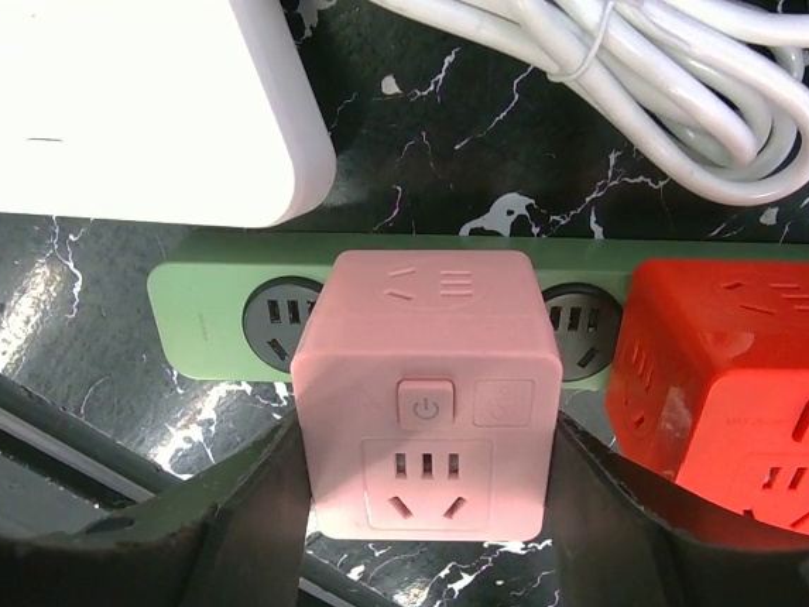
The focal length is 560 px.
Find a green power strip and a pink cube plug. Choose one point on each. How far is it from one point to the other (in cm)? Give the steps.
Green power strip: at (204, 304), depth ≈ 17.9 cm
Pink cube plug: at (427, 395), depth ≈ 11.9 cm
Difference in the image plane ≈ 7.7 cm
Depth difference = 17.9 - 11.9 = 6.0 cm
Distance = sqrt(difference in the image plane^2 + depth difference^2) = sqrt(7.7^2 + 6.0^2) = 9.8 cm
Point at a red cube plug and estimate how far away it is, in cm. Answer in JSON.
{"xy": [746, 383], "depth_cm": 11.8}
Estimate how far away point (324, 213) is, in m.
0.192
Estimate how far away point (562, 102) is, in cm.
17.2
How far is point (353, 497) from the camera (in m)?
0.134
